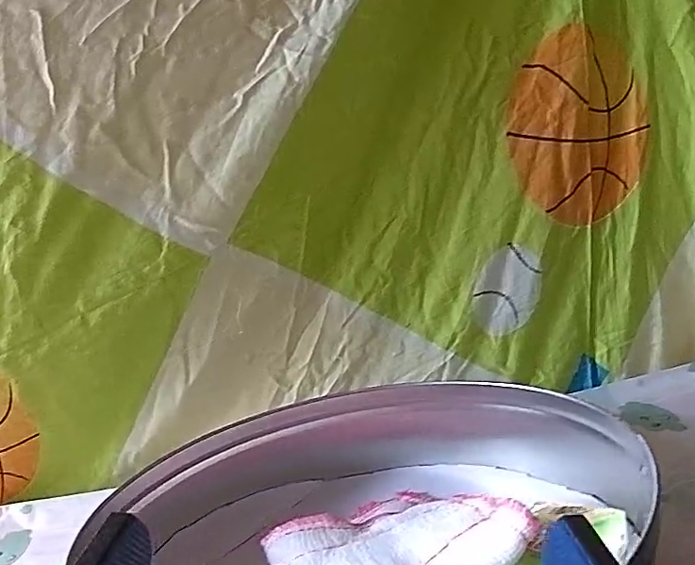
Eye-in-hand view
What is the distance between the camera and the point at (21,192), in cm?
36.5cm.

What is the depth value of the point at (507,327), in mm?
447mm.

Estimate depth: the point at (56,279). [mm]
381mm.

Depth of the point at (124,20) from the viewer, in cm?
36.2cm.

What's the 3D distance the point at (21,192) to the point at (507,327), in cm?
38.2cm.

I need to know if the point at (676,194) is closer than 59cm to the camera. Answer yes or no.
Yes.

